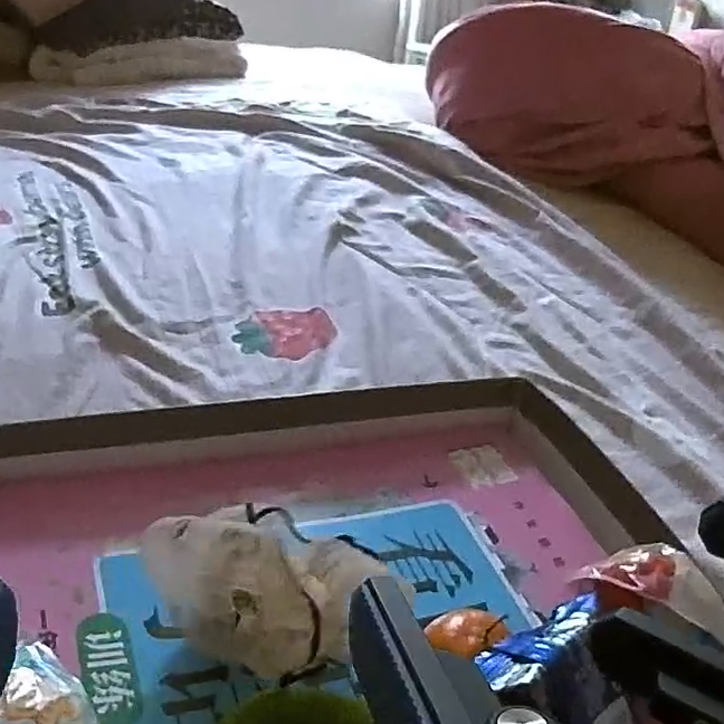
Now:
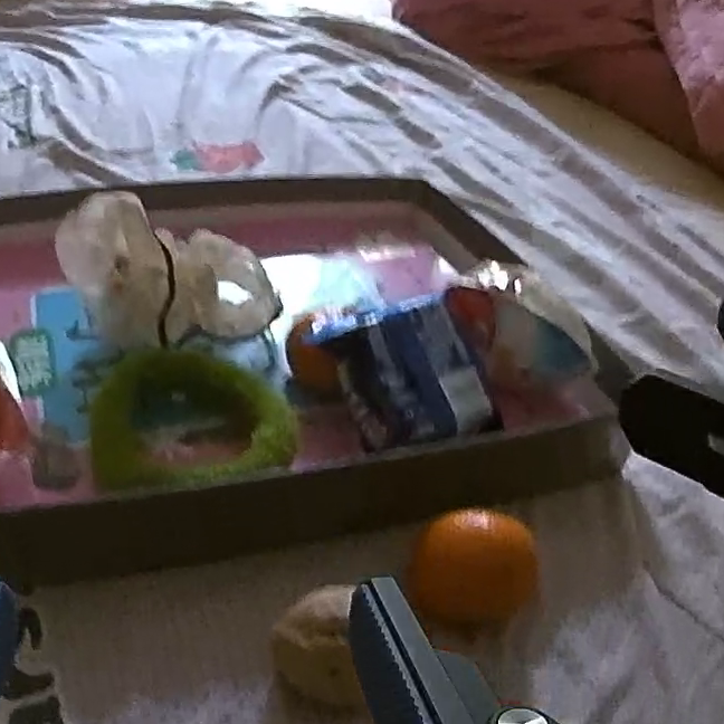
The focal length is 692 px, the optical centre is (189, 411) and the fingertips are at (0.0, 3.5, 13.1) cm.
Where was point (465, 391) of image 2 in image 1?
out of view
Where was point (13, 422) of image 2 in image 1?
out of view
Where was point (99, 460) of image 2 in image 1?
out of view
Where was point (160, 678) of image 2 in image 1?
out of view
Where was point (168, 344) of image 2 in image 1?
[285, 686]
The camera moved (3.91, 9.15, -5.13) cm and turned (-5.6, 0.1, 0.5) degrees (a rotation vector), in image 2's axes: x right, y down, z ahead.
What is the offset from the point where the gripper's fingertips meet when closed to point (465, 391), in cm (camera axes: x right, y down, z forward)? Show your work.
In image 1: out of view, so can't triangulate
Estimated depth ≈ 23.8 cm
Right of the camera ≈ 10.0 cm
Down from the camera ≈ -0.7 cm
From the fingertips = (right, down, depth) − fingertips = (10.0, -0.7, 23.8) − (0.0, 3.5, 13.1) = (10.0, -4.2, 10.7) cm
If I closed now, would that point be between the fingertips? no
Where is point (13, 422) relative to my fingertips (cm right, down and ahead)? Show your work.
In image 1: out of view, so can't triangulate
Estimated depth ≈ 22.9 cm
Right of the camera ≈ -6.0 cm
Down from the camera ≈ 0.4 cm
From the fingertips = (right, down, depth) − fingertips = (-6.0, 0.4, 22.9) − (0.0, 3.5, 13.1) = (-6.0, -3.1, 9.8) cm
If I closed now, would that point be between the fingertips? no
